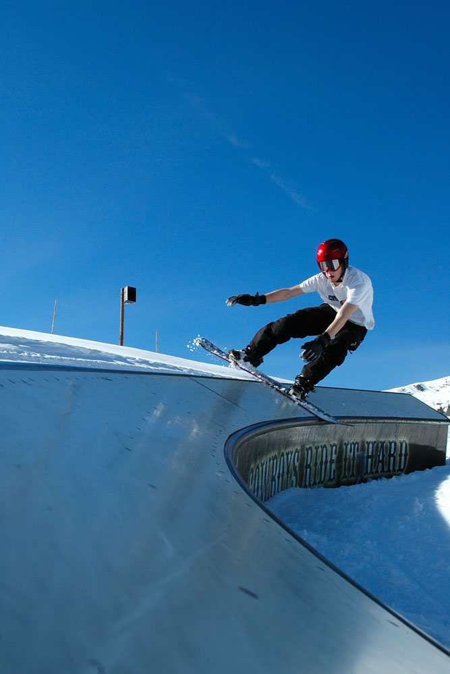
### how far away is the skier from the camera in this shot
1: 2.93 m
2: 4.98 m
2

